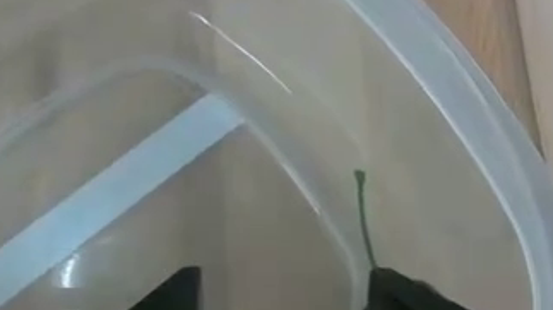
fingers to the tupperware at (454, 113) how far
A: 18.7 cm B: 8.8 cm C: 4.1 cm
B: 8.8 cm
